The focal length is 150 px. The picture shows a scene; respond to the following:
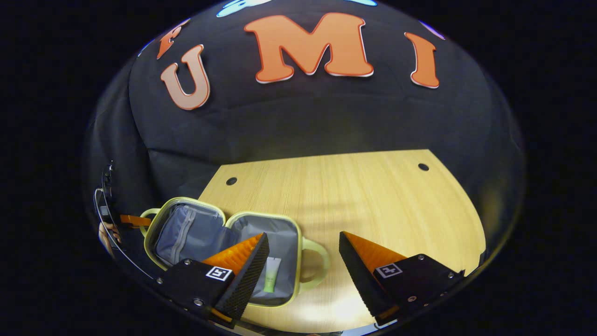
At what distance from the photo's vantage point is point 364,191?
467 mm

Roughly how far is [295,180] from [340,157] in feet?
0.766

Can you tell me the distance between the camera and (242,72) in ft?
1.138

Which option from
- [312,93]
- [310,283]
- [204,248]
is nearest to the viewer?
[310,283]

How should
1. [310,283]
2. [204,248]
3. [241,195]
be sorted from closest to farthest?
[310,283] < [204,248] < [241,195]

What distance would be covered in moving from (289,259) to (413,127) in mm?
705

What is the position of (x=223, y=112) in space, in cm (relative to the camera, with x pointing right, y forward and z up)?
(-28.8, 47.2, 26.0)

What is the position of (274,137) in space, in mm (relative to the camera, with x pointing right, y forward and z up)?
(-100, 582, 159)

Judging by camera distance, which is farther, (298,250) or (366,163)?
(366,163)

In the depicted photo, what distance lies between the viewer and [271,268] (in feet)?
0.962

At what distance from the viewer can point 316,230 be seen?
0.381 meters

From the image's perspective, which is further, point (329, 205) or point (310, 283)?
point (329, 205)

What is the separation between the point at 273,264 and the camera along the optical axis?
30.2 cm

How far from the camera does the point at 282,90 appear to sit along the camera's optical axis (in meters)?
0.413

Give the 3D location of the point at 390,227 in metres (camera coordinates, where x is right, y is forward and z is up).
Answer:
(0.254, 0.340, -0.172)

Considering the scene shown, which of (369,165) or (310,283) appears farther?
(369,165)

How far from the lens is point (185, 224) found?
391 millimetres

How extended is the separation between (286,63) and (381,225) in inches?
23.48

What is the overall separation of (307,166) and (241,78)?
1.508ft

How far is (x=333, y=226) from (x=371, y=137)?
422mm

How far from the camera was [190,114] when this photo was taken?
463mm

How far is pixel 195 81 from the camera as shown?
1.116 ft

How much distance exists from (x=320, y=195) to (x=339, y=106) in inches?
13.73
